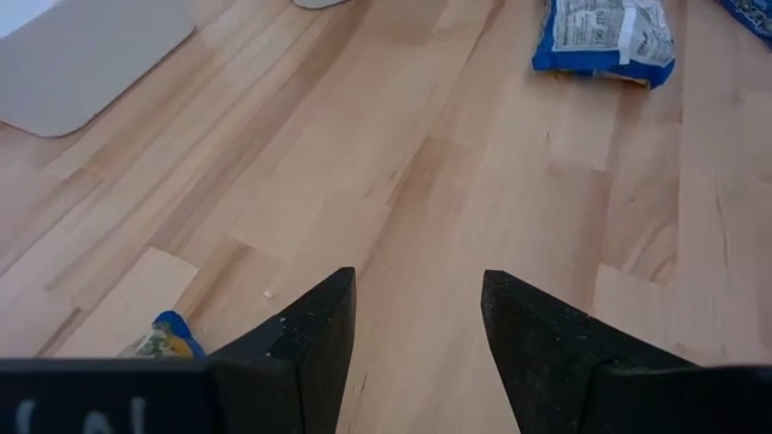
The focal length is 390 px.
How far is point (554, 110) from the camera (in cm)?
32.5
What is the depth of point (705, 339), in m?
0.226
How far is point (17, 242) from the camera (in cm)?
25.8
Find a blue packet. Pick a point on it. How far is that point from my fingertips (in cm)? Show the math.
Where the fingertips would meet: at (425, 289), depth ≈ 11.0 cm
Blue packet: at (607, 37), depth ≈ 31.7 cm
Forward = object depth - fingertip depth = 31.7 - 11.0 = 20.7 cm
Right of the fingertips ≈ 16.9 cm
Down from the fingertips ≈ -16.9 cm
Distance = √(forward² + right² + down²) = √(20.7² + 16.9² + (-16.9)²) = 31.6 cm
